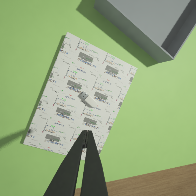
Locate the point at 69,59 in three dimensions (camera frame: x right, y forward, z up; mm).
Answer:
(-55, 220, 75)

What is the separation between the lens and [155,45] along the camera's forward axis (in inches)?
8.81

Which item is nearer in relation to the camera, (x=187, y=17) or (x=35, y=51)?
(x=35, y=51)

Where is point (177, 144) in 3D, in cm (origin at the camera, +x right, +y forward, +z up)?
(22.0, 31.6, -12.9)

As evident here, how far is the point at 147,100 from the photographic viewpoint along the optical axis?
0.280m

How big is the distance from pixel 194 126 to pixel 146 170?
0.181m

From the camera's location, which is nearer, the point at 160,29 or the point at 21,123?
the point at 21,123

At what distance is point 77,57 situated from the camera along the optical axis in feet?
0.730

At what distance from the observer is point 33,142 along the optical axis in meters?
0.229

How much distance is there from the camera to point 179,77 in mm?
288

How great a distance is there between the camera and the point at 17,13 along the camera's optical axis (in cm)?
20.6

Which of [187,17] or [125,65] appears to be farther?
[187,17]

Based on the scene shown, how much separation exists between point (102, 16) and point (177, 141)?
0.366 m

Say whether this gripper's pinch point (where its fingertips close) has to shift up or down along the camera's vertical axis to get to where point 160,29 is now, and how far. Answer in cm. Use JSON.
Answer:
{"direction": "up", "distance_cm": 19.4}

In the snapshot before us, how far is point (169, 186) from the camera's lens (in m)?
1.307

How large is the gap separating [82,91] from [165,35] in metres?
0.230

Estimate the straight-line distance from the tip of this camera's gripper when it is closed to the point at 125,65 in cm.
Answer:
17.1

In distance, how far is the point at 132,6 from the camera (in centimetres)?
23.9

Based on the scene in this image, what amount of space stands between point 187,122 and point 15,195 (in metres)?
0.457

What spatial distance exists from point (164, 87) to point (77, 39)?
235 mm

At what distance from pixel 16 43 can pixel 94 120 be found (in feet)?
0.693

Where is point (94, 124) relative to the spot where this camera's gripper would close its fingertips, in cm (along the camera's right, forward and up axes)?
(0.5, 11.8, -1.8)

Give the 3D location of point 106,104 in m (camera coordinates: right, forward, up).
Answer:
(0.019, 0.247, -0.014)

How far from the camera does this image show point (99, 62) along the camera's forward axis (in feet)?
0.760

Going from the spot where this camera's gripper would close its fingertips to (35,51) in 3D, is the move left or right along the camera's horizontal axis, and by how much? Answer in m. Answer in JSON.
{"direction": "left", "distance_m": 0.108}
